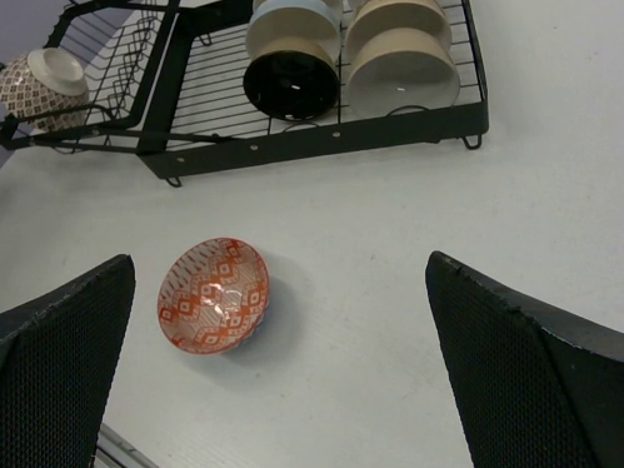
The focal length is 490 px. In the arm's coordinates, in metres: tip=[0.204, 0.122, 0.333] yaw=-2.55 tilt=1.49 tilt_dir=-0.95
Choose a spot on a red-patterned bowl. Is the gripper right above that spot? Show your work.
Red-patterned bowl: pixel (215, 290)
Where the gripper would land: (417, 427)
Error right in the picture: about -0.187 m
Error up in the picture: about 0.138 m
Picture right, in the arm's axes = (cos(yaw), sin(yaw)) = (cos(-2.55), sin(-2.55)) = (-0.830, -0.558)
Picture up, in the arm's axes = (-sin(yaw), cos(yaw)) = (0.558, -0.830)
Move = error right * picture right + error up * picture up = -0.187 * (-0.830, -0.558) + 0.138 * (0.558, -0.830) = (0.232, -0.010) m
Target = tip + move = (0.204, 0.122) + (0.232, -0.010) = (0.436, 0.112) m
Length of the move = sqrt(0.232^2 + (-0.010)^2) = 0.232 m
Lined up (within 0.02 m)? 0.232 >= 0.02, so no
